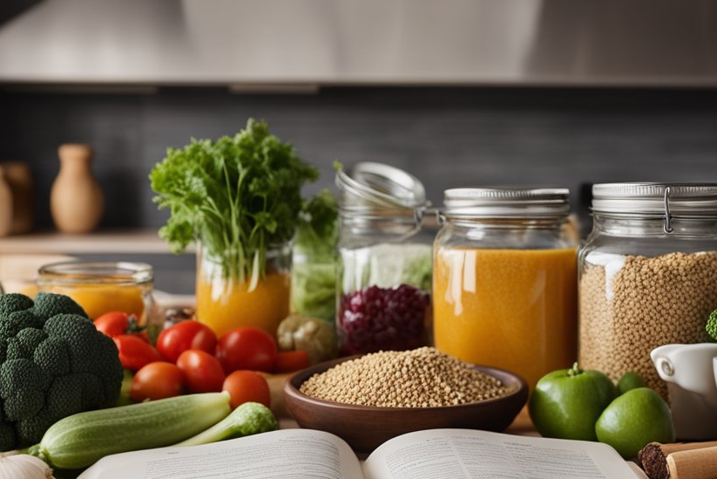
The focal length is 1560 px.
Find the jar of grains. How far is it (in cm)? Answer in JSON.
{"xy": [658, 269], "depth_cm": 118.9}
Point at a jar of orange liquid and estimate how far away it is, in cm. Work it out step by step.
Location: (505, 279)
Opposite edges: (497, 188), (529, 383)
Span in pixels = sqrt((529 - 497)**2 + (383 - 188)**2) = 198 px
Physical span ~ 16.2 cm
Depth = focal length * physical span / span in pixels = 1560 * 16.2 / 198 = 127.6 cm
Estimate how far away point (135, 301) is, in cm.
144.7
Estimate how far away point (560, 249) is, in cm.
128.1
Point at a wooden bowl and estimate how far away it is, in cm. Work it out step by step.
Location: (400, 420)
Opposite edges: (289, 413), (524, 405)
Span in pixels = sqrt((524 - 289)**2 + (413 - 405)**2) = 235 px
Physical span ~ 17.2 cm
Depth = focal length * physical span / span in pixels = 1560 * 17.2 / 235 = 114.2 cm
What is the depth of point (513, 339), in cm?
128.6
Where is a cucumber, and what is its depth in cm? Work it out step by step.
Location: (128, 429)
Opposite edges: (31, 452), (230, 403)
Span in pixels = sqrt((230 - 31)**2 + (452 - 403)**2) = 205 px
Physical span ~ 14.6 cm
Depth = focal length * physical span / span in pixels = 1560 * 14.6 / 205 = 111.1 cm
